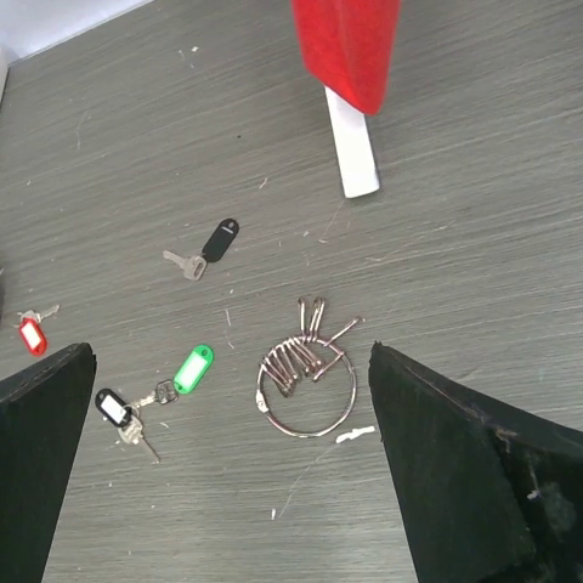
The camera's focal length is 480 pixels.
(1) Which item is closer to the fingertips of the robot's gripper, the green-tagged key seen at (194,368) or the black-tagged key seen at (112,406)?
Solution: green-tagged key
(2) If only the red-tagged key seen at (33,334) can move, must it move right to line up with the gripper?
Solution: Yes.
